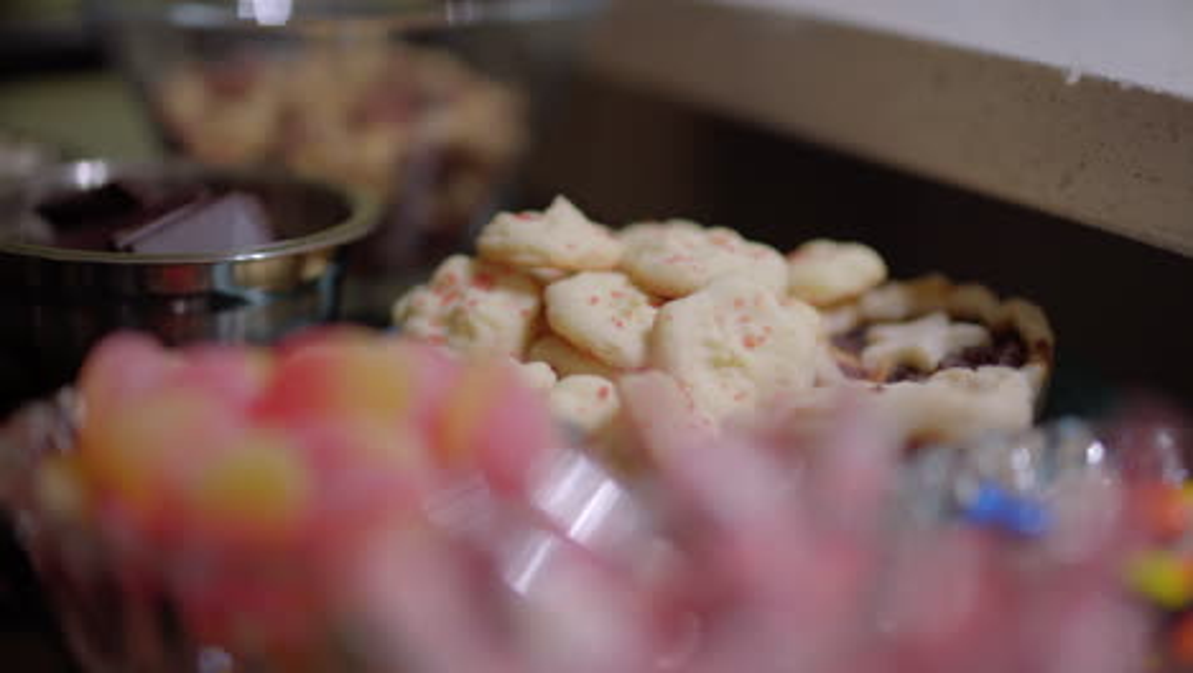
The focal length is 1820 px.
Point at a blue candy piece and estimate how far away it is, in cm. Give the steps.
Position in the image: (1005, 511)
Opposite edges: (962, 503), (1048, 523)
Apparent size = sqrt((1048 - 962)^2 + (523 - 503)^2) = 88 px
Real size ≈ 1.7 cm
Depth = focal length * real size / apparent size = 1820 * 1.7 / 88 = 35.2 cm
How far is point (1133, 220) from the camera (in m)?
0.478
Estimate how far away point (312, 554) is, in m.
0.327
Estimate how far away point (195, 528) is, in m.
0.327
